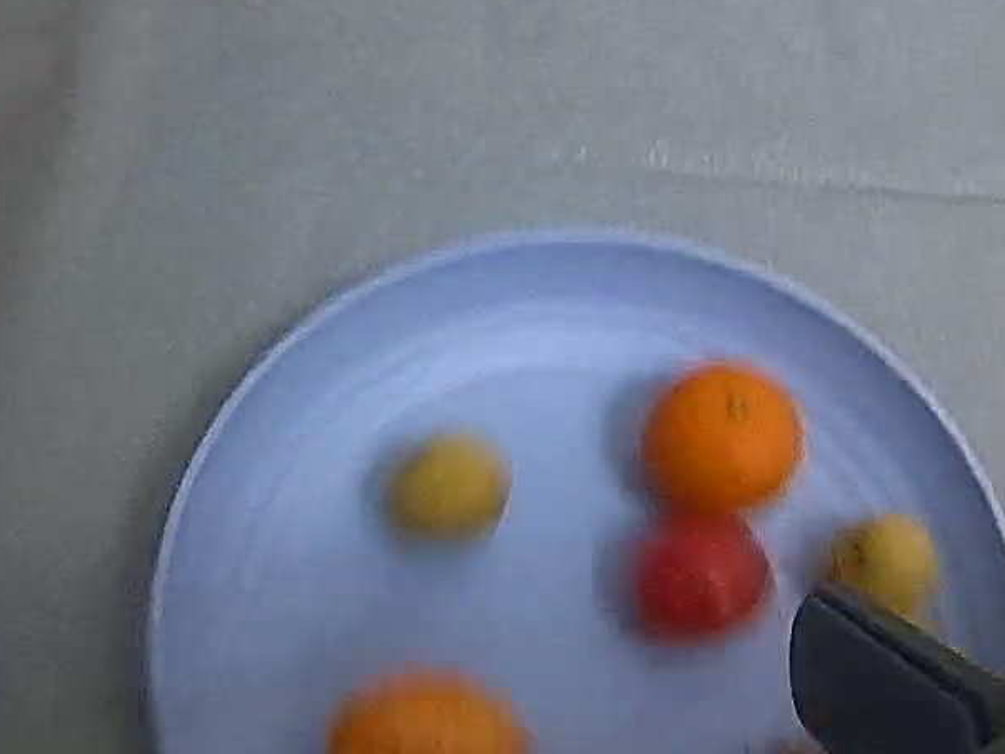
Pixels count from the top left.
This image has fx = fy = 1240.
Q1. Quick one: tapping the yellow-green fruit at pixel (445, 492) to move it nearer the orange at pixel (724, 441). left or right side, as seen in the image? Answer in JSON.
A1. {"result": "left"}

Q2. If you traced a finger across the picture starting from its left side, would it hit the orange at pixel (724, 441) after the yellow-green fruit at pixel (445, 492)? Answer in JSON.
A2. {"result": "yes"}

